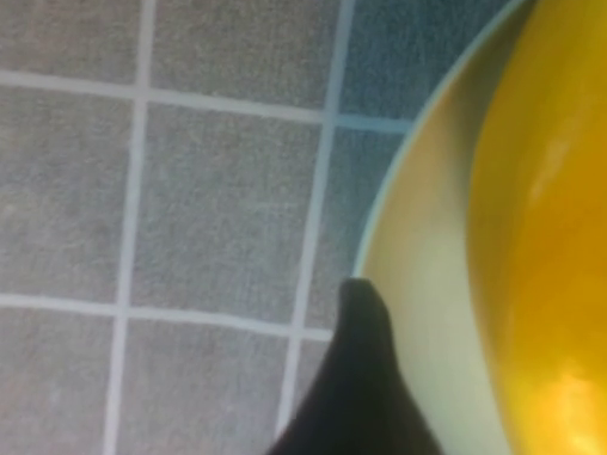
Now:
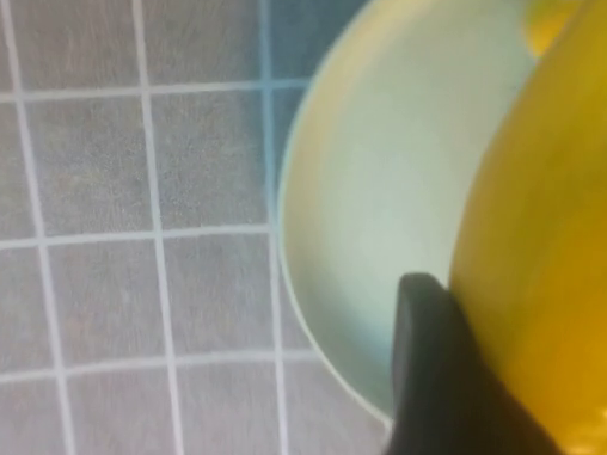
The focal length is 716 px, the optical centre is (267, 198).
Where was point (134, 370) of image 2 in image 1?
out of view
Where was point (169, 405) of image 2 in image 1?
out of view
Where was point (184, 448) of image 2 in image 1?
out of view
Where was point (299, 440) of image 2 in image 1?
out of view
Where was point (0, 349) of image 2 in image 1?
out of view
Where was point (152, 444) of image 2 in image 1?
out of view
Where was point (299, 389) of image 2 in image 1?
out of view
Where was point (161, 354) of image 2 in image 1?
out of view
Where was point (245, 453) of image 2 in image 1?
out of view
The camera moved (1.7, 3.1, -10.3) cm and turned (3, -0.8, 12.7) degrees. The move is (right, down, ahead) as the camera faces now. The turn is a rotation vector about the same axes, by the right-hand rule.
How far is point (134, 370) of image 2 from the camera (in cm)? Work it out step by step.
Match in image 1: out of view, so can't triangulate
Depth ≈ 28.7 cm
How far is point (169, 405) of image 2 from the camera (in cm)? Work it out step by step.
Match in image 1: out of view, so can't triangulate
Depth ≈ 29.2 cm
